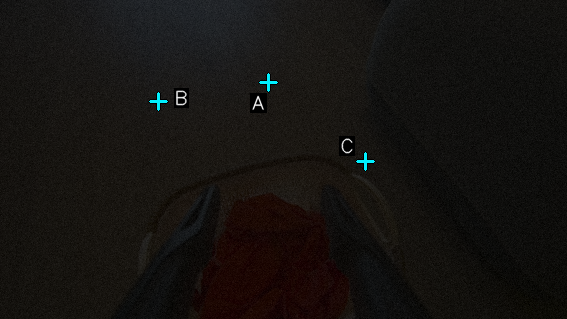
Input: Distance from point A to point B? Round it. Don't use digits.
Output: Thirty centimetres.
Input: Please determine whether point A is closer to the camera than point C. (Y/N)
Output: N.
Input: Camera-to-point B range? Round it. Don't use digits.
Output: Sixty-seven centimetres.
